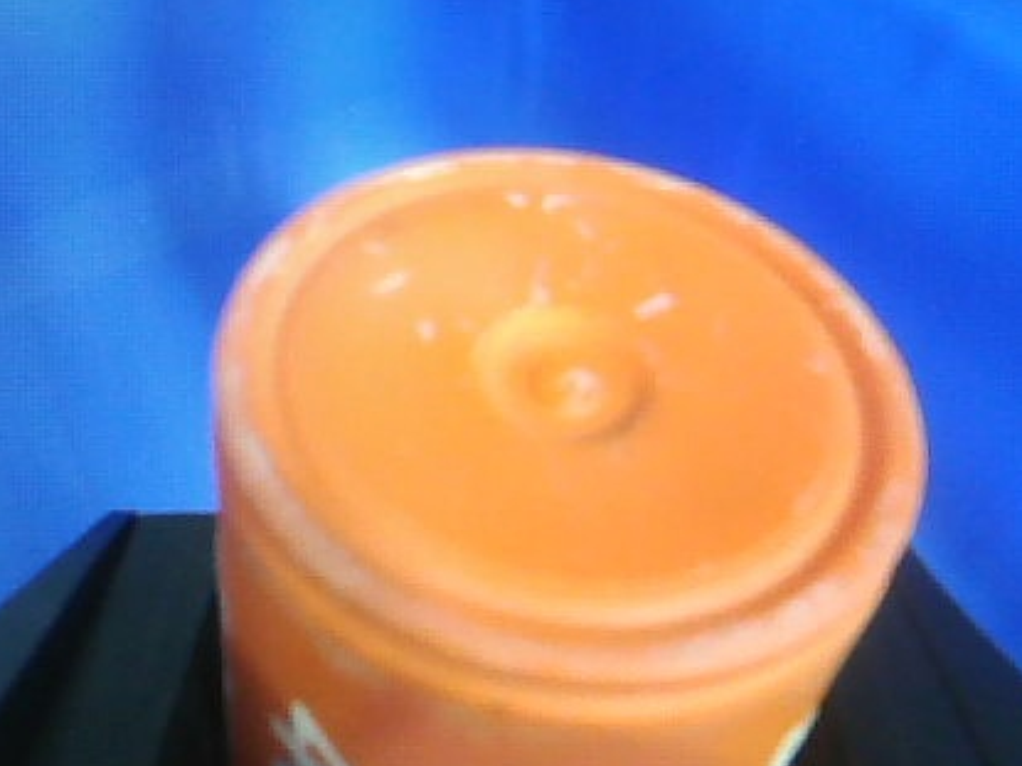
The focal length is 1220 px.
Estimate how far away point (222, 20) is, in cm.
41.4
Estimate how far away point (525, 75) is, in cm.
44.4
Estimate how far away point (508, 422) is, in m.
0.081
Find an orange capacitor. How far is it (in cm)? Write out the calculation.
Location: (565, 444)
Edge pixels: (220, 517), (917, 517)
Size in the image = 917 - 220 = 697 px
True size ~ 4.5 cm
Distance = focal length * true size / size in the image = 1220 * 4.5 / 697 = 7.9 cm
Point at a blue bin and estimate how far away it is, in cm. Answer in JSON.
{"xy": [62, 72], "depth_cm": 39.4}
